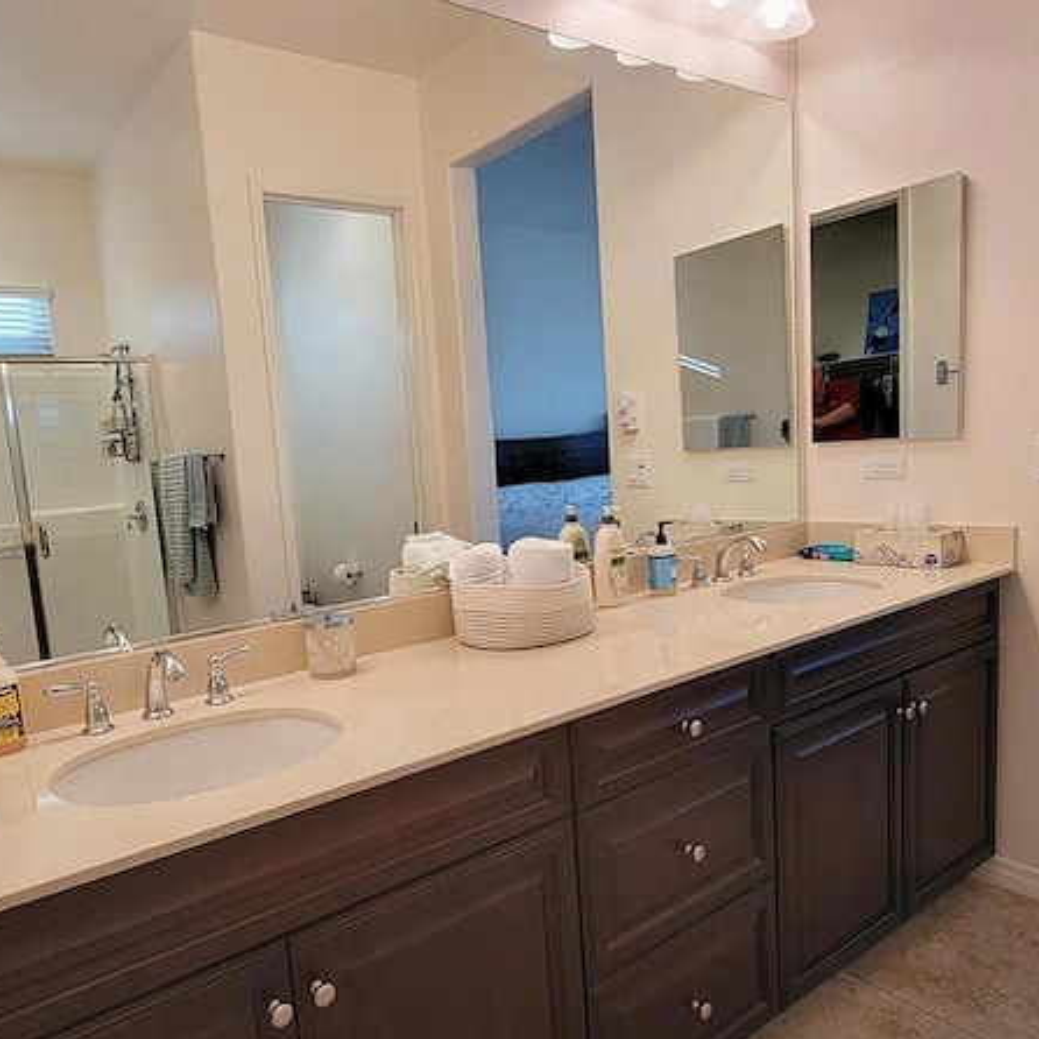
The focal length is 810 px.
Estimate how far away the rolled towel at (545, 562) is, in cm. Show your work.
Opposite edges: (506, 562), (574, 562)
True span: about 14.4 cm
Span in the image = 574 - 506 = 68 px
Distance from the camera = focal length * true span / span in the image = 810 * 14.4 / 68 = 171.5 cm
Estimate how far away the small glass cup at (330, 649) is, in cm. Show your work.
Opposite edges: (331, 609), (331, 679)
True span: about 13.8 cm
Span in the image = 679 - 609 = 70 px
Distance from the camera = focal length * true span / span in the image = 810 * 13.8 / 70 = 159.7 cm
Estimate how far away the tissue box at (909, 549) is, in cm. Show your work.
Opposite edges: (853, 548), (965, 548)
True span: about 30.0 cm
Span in the image = 965 - 853 = 112 px
Distance from the camera = focal length * true span / span in the image = 810 * 30.0 / 112 = 217.0 cm
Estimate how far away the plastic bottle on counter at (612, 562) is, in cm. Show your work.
Opposite edges: (609, 506), (610, 606)
True span: about 24.9 cm
Span in the image = sqrt((610 - 609)^2 + (606 - 506)^2) = 100 px
Distance from the camera = focal length * true span / span in the image = 810 * 24.9 / 100 = 201.7 cm
